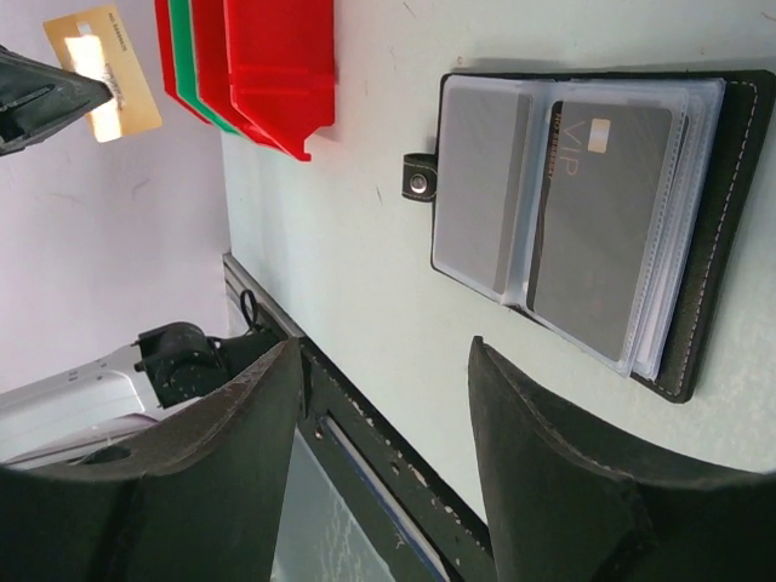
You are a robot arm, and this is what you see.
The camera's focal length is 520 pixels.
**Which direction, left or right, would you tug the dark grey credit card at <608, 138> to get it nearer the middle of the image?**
left

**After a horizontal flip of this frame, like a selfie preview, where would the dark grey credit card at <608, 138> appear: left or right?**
left

